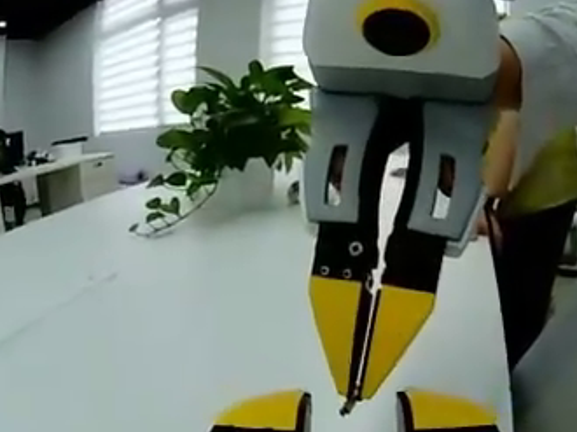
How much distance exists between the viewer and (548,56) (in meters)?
0.175

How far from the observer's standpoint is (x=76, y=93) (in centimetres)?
378.4

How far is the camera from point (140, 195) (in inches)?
46.11

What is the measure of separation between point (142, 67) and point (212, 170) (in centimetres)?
309.5

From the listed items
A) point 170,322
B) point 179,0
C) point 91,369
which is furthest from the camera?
point 179,0

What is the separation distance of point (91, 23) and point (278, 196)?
4.054m

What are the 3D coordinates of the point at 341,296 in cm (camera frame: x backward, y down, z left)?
(-13.4, 3.0, -2.0)

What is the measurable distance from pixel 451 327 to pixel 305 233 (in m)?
0.384

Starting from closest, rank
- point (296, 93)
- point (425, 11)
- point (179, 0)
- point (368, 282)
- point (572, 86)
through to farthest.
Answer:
point (425, 11) < point (368, 282) < point (572, 86) < point (296, 93) < point (179, 0)

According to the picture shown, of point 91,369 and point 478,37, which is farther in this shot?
point 91,369

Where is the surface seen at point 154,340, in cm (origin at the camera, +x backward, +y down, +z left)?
(-38.6, 13.7, 15.6)

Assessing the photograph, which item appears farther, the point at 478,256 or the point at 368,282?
the point at 478,256

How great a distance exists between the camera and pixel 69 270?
584 mm

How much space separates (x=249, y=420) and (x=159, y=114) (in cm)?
355.0

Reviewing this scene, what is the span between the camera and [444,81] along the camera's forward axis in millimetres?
123

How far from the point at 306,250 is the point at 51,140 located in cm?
497.2

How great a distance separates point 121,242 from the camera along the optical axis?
0.721 m

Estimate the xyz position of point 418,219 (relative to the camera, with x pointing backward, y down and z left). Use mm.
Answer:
(-132, 1, -49)

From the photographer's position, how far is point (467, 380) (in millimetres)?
285

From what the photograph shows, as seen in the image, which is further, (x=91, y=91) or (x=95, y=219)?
(x=91, y=91)

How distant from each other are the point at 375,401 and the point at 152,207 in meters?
0.608

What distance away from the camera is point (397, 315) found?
0.413ft

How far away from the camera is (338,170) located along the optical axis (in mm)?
149
